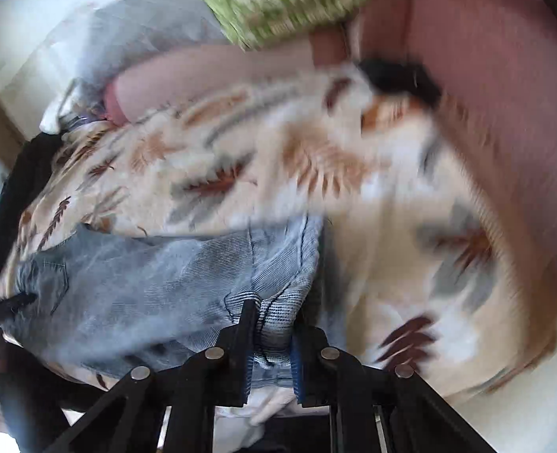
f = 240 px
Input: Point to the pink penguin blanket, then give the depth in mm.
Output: no pink penguin blanket visible
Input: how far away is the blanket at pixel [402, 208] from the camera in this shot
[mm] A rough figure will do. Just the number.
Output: 261
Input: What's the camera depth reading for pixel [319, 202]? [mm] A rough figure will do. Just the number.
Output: 290
